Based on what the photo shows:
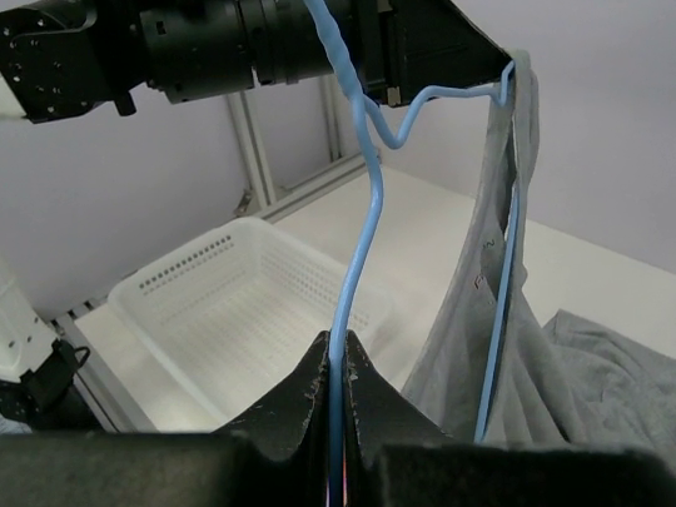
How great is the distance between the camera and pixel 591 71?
2.292ft

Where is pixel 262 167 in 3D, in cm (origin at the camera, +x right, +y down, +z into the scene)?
(-14.0, -15.9, 91.9)

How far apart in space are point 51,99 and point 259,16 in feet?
0.415

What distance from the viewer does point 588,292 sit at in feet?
2.413

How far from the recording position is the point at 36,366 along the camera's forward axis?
54.0 cm

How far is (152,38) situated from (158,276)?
54.9cm

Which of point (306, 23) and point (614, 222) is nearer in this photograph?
point (306, 23)

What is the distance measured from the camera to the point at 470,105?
87.9 centimetres

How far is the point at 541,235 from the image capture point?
0.861 meters

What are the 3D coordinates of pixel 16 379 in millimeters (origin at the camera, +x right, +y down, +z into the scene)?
(-346, 136, 526)

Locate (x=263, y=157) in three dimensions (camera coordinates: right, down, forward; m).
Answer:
(-0.136, -0.176, 0.911)

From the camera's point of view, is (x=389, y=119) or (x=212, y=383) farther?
(x=389, y=119)

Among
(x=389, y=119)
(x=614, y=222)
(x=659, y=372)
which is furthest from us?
(x=389, y=119)

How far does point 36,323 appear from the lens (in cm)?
53.5

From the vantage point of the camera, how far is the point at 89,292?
36.34 inches

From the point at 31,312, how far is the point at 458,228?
0.680 metres

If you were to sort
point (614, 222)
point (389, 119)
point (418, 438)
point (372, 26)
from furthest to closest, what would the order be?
point (389, 119) > point (614, 222) > point (372, 26) > point (418, 438)

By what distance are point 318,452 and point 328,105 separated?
3.719 ft

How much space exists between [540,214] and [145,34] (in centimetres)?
78.7

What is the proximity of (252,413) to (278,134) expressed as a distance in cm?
104.8

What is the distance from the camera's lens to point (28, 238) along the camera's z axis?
0.813m

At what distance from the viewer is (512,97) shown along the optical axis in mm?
283
